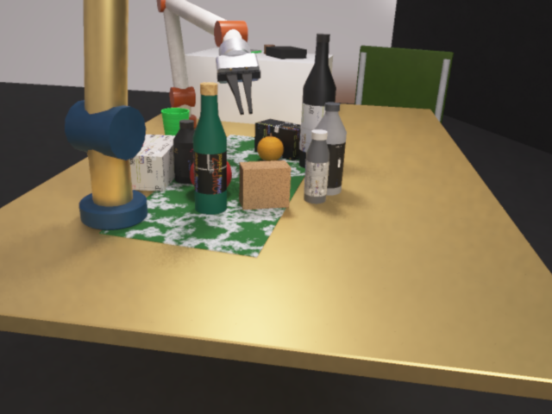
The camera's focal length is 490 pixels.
Is point (x=109, y=90) in front of the box located at (x=264, y=185), as seen from the camera?
Yes.
Does the camera see the bottle located at (x=316, y=94) at a greater distance than point (x=455, y=277)?
Yes.
Checking: how far is point (x=254, y=109) from my camera right now? Tell me briefly.
Point (x=254, y=109) is at a depth of 155.3 cm.
the depth at point (x=346, y=115)? Tell me briefly.
The camera sees point (x=346, y=115) at a depth of 174.2 cm.
Can you tell if point (x=86, y=224) is more than 62 cm away from the camera?
Yes.
Which is farther out, point (x=267, y=157) or point (x=200, y=318)? Tell me briefly.
Looking at point (x=267, y=157) and point (x=200, y=318), the one further back is point (x=267, y=157).
